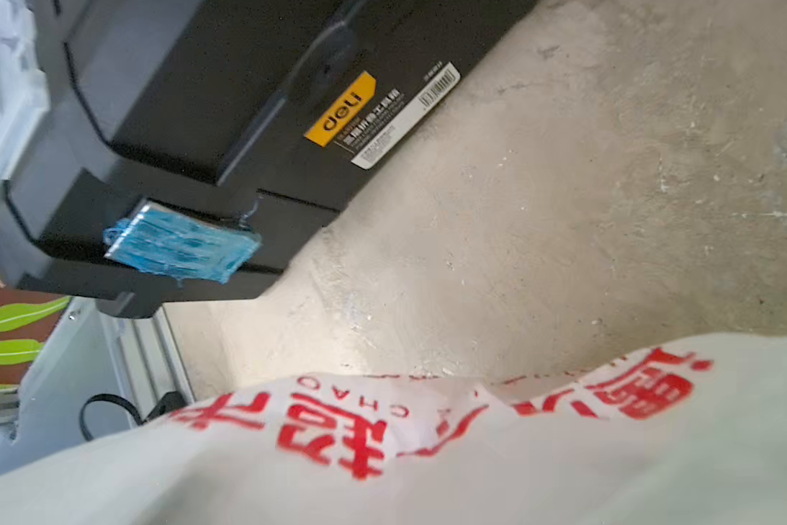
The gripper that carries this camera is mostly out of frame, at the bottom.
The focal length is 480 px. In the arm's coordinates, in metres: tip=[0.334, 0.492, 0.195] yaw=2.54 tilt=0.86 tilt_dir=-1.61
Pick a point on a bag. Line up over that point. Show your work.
Bag: pixel (661, 487)
Where the gripper would land: (601, 409)
Offset right in the image ~ 0.039 m
Offset up in the image ~ -0.001 m
Image right, in the arm's axes = (cos(yaw), sin(yaw)) = (cos(2.54), sin(2.54)) = (-0.824, 0.566)
Image up, in the arm's axes = (-sin(yaw), cos(yaw)) = (-0.566, -0.824)
Move = offset right * image right + offset up * image up = 0.039 * (-0.824, 0.566) + (-0.001) * (-0.566, -0.824) = (-0.032, 0.023) m
New position = tip + move = (0.334, 0.492) + (-0.032, 0.023) = (0.302, 0.515) m
Distance to move = sqrt((-0.032)**2 + 0.023**2) = 0.039 m
Lined up before the move (within 0.02 m)? 0.039 >= 0.02, so no
